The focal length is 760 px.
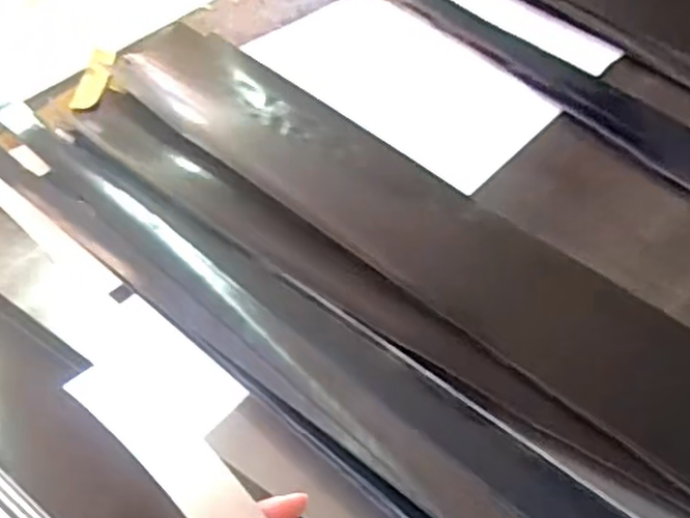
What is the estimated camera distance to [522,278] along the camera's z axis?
74.0cm

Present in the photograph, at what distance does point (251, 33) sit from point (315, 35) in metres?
0.076

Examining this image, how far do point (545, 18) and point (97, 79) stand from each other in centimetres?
53.3

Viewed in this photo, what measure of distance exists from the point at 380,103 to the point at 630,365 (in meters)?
0.391

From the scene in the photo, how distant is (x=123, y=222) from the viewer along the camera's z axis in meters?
0.704

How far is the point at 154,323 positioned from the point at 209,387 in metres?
0.080

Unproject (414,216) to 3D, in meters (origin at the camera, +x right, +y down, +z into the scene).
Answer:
(0.067, -0.038, 0.779)

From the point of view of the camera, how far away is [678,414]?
70.6 centimetres

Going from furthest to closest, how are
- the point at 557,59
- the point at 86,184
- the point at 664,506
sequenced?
the point at 557,59 → the point at 86,184 → the point at 664,506

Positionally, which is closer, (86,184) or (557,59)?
(86,184)

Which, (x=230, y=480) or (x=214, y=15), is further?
(x=214, y=15)

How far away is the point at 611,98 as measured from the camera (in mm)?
911

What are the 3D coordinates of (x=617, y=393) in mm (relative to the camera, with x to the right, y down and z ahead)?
(252, 128, 723)

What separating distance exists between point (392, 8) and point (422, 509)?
0.654 meters

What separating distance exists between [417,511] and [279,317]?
199 mm

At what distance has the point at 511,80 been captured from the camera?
0.928 m

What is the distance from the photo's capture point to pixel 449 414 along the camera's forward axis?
613 mm

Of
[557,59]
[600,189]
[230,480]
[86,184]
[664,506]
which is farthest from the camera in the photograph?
[557,59]

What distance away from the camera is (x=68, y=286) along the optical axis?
662 millimetres

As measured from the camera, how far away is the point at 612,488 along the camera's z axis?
1.948ft

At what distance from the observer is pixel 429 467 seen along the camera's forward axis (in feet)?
1.934

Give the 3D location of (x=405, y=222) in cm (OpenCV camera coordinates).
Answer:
(5.7, -3.2, 77.3)

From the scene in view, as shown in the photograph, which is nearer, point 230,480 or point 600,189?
point 230,480
